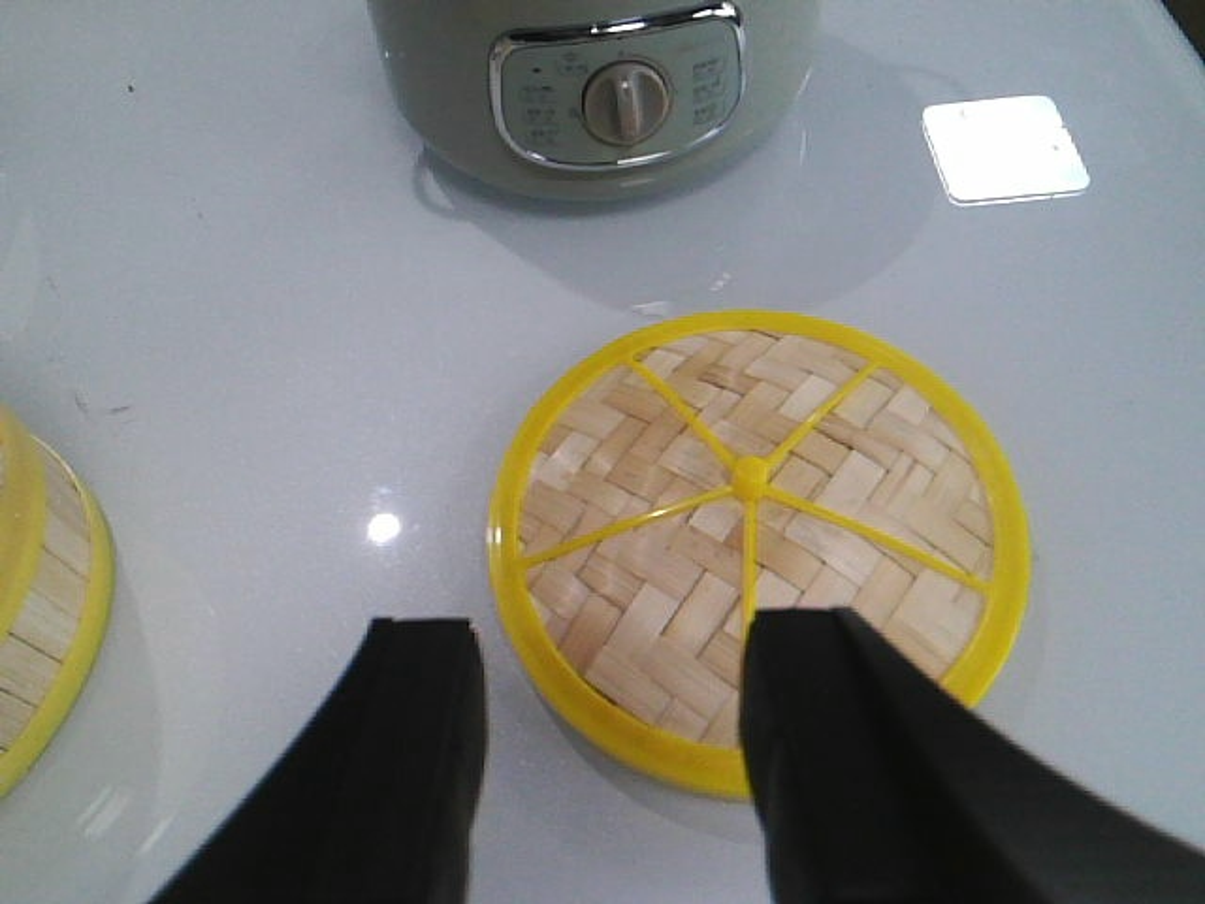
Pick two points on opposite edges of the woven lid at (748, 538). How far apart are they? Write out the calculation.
True size ≈ 21.9 cm
Edge pixels: (510, 635), (992, 440)
Size in the image = √((992 − 510)² + (635 − 440)²) = 520 px
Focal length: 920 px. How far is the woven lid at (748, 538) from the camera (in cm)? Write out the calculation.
Depth = focal length × true size ÷ size in the image = 920 × 21.9 ÷ 520 = 38.7 cm
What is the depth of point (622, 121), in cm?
43.8
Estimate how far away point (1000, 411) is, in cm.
43.1
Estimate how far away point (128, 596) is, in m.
0.41
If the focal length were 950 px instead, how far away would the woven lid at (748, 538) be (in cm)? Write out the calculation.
Depth = focal length × true size ÷ size in the image = 950 × 21.9 ÷ 520 = 40.0 cm
